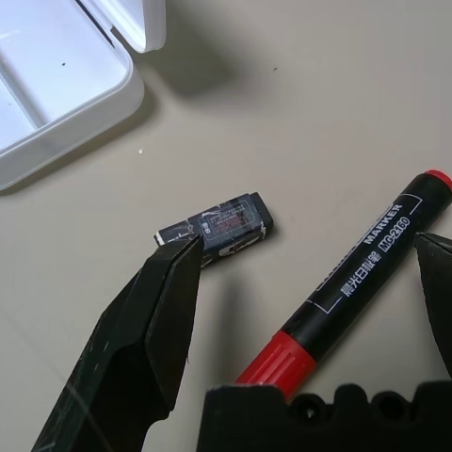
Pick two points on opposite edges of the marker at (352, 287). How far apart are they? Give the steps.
Physical span ≈ 1.7 cm
Endpoints: (332, 271), (368, 301)
Apparent span = √((368 - 332)² + (301 - 271)²) = 47 px
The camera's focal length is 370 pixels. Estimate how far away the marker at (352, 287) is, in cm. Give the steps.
Distance from the camera = focal length × physical span / apparent span = 370 × 1.7 / 47 = 13.4 cm
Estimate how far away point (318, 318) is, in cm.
12.6
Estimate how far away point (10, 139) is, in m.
0.154
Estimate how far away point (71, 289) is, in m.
0.134
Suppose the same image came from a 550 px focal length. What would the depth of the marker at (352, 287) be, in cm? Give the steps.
Distance from the camera = focal length × physical span / apparent span = 550 × 1.7 / 47 = 19.9 cm
